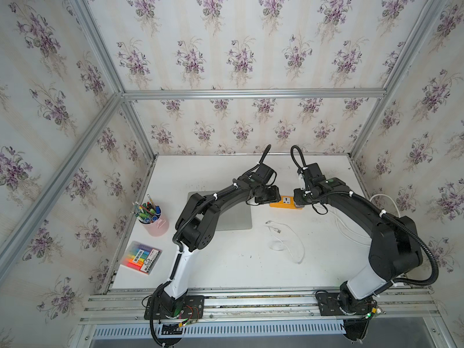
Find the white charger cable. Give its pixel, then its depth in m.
(280, 231), 0.923 m
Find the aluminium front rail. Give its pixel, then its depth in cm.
(221, 305), 75.3 cm
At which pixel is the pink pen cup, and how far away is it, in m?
(150, 215), 0.838 m
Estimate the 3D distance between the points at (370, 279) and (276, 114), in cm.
80.4
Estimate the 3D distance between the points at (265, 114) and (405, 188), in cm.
70.8
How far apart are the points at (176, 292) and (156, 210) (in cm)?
36.0
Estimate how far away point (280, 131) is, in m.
1.166
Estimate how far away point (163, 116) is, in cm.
105.5
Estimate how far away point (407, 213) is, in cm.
89.1
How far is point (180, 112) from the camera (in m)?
1.053
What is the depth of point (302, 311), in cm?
73.3
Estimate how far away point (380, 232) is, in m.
0.453
